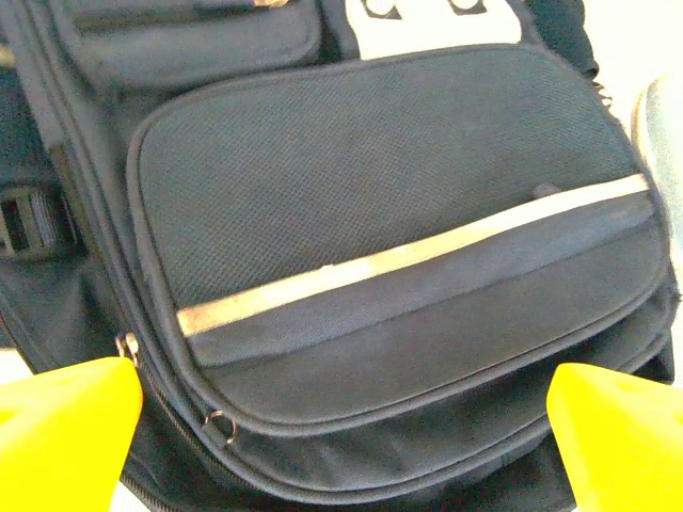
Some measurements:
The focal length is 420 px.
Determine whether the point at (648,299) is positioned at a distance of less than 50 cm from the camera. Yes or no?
yes
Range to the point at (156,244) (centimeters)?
16.0 cm
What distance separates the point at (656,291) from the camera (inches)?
8.0 in
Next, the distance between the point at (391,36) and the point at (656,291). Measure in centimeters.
19.0 cm
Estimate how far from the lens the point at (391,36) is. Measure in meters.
0.227 m
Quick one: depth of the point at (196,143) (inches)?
6.9 in
